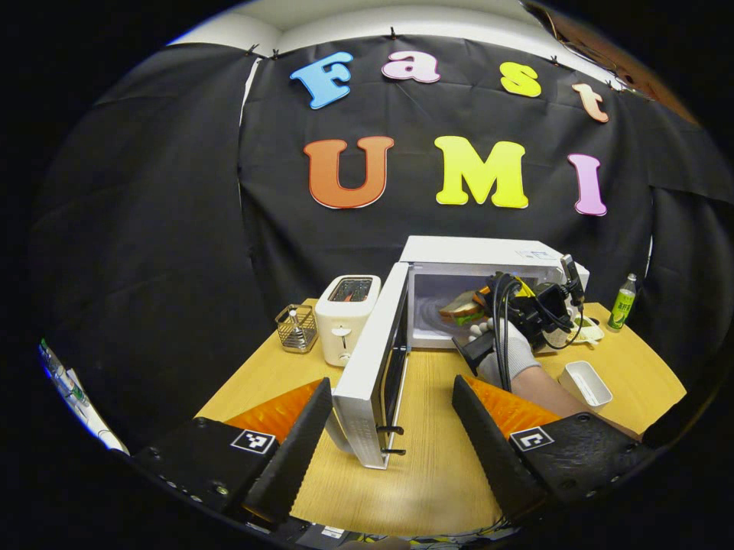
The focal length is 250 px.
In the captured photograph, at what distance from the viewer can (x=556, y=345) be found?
414mm

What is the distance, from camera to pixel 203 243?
0.672 m

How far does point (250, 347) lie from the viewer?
867mm

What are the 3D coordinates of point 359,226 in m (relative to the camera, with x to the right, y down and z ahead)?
(-0.026, -0.182, 0.794)

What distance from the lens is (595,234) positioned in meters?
0.632

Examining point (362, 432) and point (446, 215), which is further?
point (446, 215)

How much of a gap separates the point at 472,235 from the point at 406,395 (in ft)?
2.039

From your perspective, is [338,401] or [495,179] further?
[495,179]

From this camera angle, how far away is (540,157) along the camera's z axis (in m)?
0.623

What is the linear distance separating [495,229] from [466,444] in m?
0.739

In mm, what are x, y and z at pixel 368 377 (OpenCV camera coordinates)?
(-1, 88, 171)

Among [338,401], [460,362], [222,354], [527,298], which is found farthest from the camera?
[222,354]

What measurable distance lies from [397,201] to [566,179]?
25.89 inches

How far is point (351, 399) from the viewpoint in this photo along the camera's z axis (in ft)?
0.502

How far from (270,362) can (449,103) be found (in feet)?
3.429

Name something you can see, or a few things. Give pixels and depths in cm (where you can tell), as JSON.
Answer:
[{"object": "table", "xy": [436, 458], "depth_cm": 25.3}, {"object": "white toaster", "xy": [346, 315], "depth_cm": 43.8}, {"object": "white microwave", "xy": [479, 256], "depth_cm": 45.9}, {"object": "green bottle", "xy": [623, 303]}, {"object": "small wire basket", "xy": [297, 327]}, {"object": "sandwich", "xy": [463, 307]}]

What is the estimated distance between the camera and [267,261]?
0.854 metres

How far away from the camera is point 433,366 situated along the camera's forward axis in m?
0.471
